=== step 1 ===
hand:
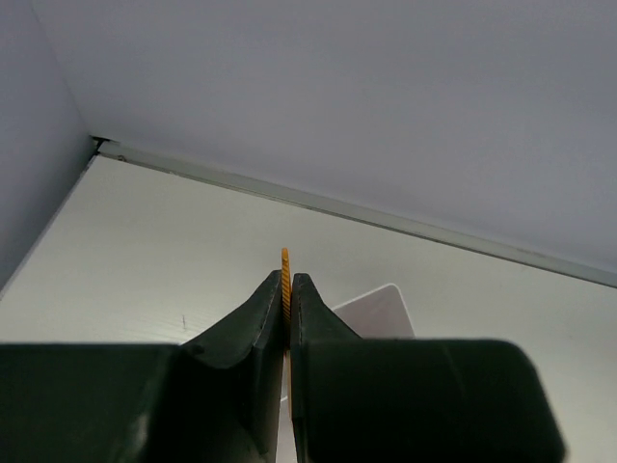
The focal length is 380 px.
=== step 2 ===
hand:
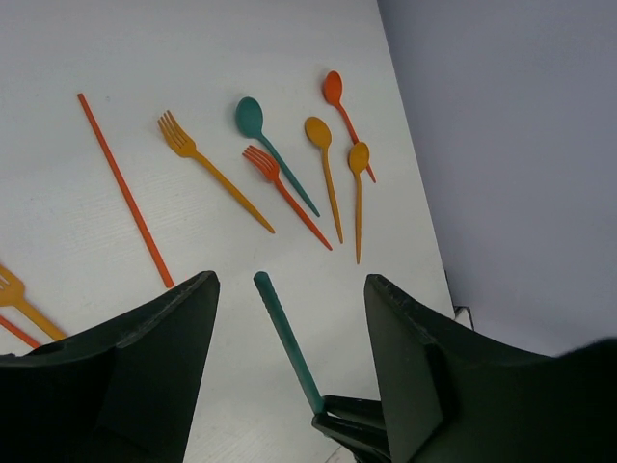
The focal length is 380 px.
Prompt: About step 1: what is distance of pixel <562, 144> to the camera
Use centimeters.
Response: 38.7 cm

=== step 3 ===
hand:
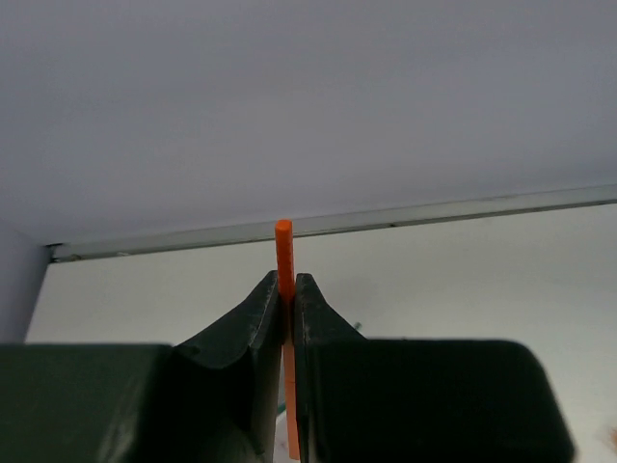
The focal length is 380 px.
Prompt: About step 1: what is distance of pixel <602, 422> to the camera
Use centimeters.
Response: 41.9 cm

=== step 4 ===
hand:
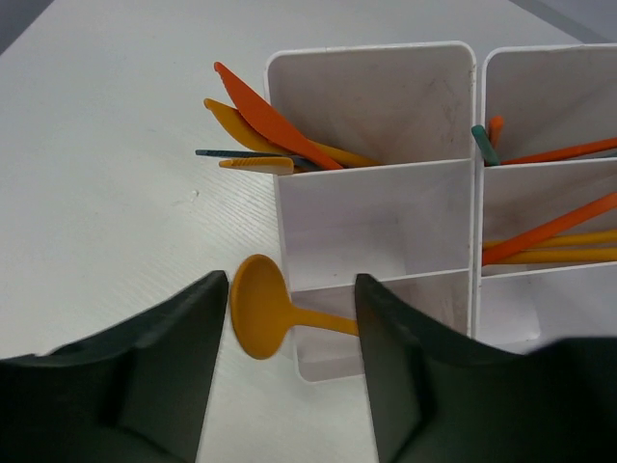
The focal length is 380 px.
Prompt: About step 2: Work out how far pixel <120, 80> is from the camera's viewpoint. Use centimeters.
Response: 34.0 cm

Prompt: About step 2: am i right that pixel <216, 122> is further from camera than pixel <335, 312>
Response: no

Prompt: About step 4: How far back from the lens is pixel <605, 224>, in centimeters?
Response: 20.1 cm

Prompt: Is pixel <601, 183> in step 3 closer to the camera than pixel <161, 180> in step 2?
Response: no

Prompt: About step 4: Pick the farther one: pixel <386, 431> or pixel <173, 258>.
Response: pixel <173, 258>

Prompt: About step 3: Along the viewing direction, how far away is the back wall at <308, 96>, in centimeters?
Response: 34.5 cm

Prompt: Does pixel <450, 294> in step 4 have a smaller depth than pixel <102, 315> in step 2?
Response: yes

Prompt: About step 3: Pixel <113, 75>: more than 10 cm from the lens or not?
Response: yes

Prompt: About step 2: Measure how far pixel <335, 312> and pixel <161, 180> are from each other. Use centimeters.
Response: 28.3 cm

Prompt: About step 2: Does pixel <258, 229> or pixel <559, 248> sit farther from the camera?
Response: pixel <559, 248>

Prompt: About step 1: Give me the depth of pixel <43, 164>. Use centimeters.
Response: 46.6 cm

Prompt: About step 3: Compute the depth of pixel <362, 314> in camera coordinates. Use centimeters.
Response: 43.6 cm

